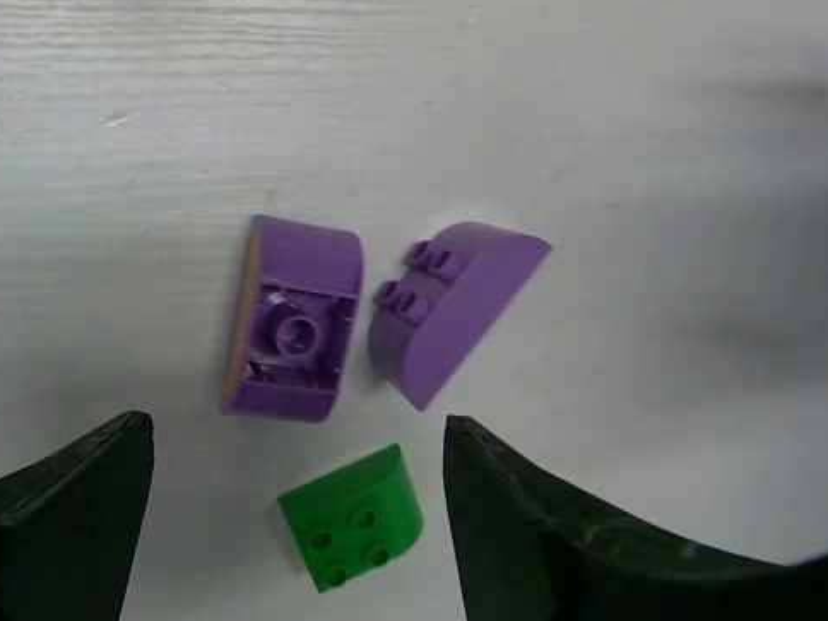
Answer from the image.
Operator: Going sideways from the right border of the picture to the sloped purple brick at 455,303, would the path cross the upturned purple brick at 293,319's horizontal position?
Robot: no
Operator: From the camera's view, which side of the gripper, left or right, is the same side the sloped purple brick at 455,303 is on?
Robot: right
